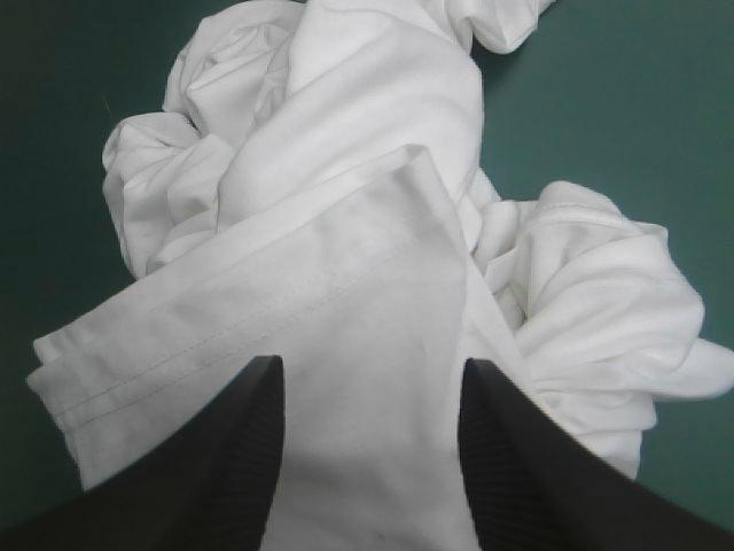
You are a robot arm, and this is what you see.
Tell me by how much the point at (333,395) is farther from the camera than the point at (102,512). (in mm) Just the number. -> 110
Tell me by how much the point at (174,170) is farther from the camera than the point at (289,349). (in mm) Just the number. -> 41
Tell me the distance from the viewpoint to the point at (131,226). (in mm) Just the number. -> 217
